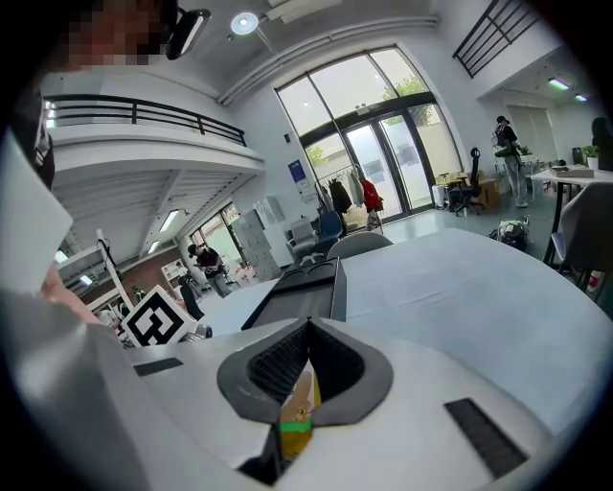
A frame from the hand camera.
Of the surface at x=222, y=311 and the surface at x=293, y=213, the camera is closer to the surface at x=222, y=311.
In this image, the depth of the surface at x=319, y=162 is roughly 3.24 m.
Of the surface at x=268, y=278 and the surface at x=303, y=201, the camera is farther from the surface at x=268, y=278.
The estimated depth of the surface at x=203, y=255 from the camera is 2.46 m.
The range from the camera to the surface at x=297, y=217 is 3.54 m.
